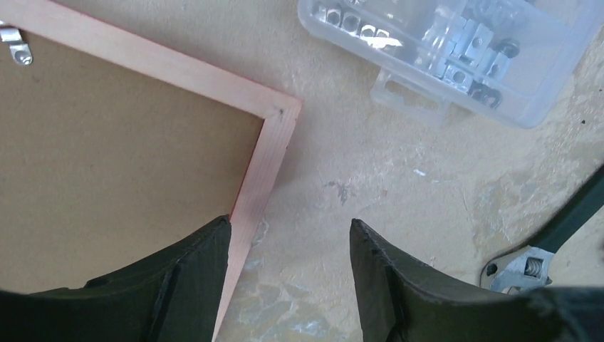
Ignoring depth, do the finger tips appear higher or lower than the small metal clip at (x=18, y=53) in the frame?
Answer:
lower
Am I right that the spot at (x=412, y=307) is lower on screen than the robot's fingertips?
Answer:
yes
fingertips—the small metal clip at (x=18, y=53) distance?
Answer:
15.3 cm
